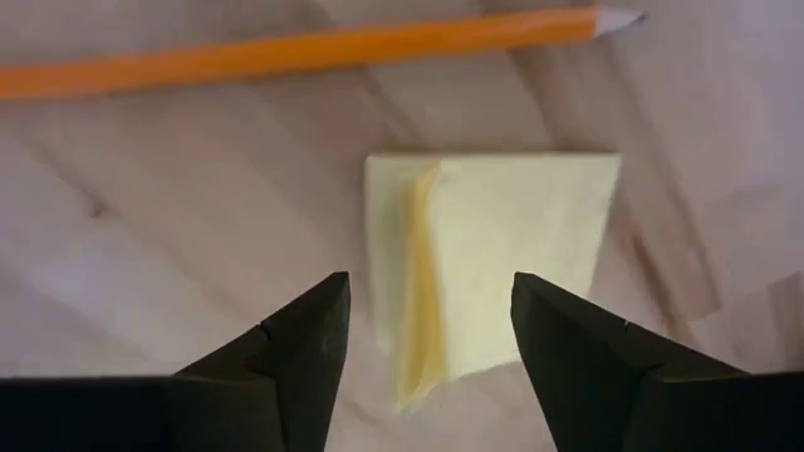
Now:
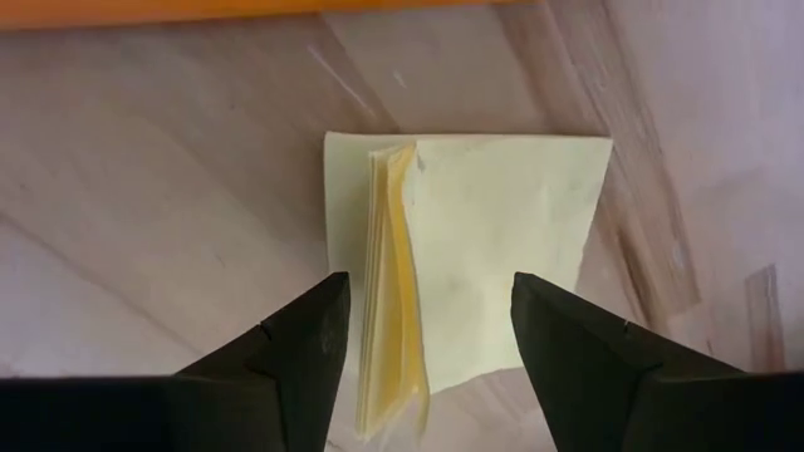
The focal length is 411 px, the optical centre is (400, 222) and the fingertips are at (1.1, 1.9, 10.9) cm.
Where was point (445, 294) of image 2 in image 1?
[467, 291]
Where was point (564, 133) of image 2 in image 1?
[575, 150]
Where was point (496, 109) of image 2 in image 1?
[513, 131]
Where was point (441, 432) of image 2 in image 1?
[466, 414]
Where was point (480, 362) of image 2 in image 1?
[499, 353]
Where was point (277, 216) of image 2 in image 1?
[328, 223]
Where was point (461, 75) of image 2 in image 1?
[481, 105]
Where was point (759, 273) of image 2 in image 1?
[783, 281]
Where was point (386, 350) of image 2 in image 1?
[415, 335]
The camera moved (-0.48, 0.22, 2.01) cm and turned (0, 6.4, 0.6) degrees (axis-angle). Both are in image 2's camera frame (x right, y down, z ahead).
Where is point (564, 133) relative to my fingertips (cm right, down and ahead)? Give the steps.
In image 1: (575, 150)
Lens distortion: small
Corrected for the turn = (575, 150) rotated by (0, -6.4, -0.6) degrees = (522, 151)
Parallax in x = 522 - 564 = -42 px
Pixels from centre = 522 - 400 = 122 px
Depth = (focal length * move right - pixels from centre * move ahead) / parallax = (411 * (-0.48) - 122 * 2.01) / (-42) = (-197.28 - 245.22) / (-42) = -442.5 / (-42) = 10.5 cm
Right of the camera = (x - centre x) * depth / focal length = (564 - 400) * 10.5 / 411 = 4.2 cm
Down from the camera = (y - centre y) * depth / focal length = (133 - 222) * 10.5 / 411 = -2.3 cm
Offset = (right, down, depth) - fingertips = (4.2, -2.3, 10.5) - (1.1, 1.9, 10.9) = (3.1, -4.2, -0.4) cm
Is that point where the fingertips would close? no
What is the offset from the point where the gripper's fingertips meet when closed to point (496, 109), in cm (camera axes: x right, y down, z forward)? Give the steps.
In image 1: (513, 131)
Lens distortion: small
Corrected for the turn = (513, 131) rotated by (0, -6.4, -0.6) degrees = (464, 132)
Parallax in x = 464 - 496 = -32 px
Pixels from centre = 464 - 400 = 64 px
Depth = (focal length * move right - pixels from centre * move ahead) / parallax = (411 * (-0.48) - 64 * 2.01) / (-32) = (-197.28 - 128.64) / (-32) = -325.92 / (-32) = 10.2 cm
Right of the camera = (x - centre x) * depth / focal length = (496 - 400) * 10.2 / 411 = 2.4 cm
Down from the camera = (y - centre y) * depth / focal length = (109 - 222) * 10.2 / 411 = -2.8 cm
Offset = (right, down, depth) - fingertips = (2.4, -2.8, 10.2) - (1.1, 1.9, 10.9) = (1.3, -4.7, -0.7) cm
Is that point where the fingertips would close? no
